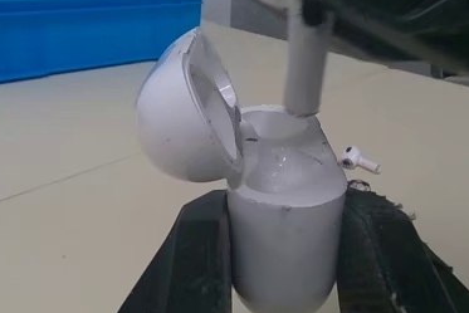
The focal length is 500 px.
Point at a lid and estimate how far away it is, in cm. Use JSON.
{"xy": [185, 109], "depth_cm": 7.3}
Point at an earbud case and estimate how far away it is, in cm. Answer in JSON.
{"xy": [279, 267], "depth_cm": 8.3}
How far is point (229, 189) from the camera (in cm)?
8.4
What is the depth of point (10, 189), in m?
0.315
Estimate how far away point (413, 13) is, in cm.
6.8
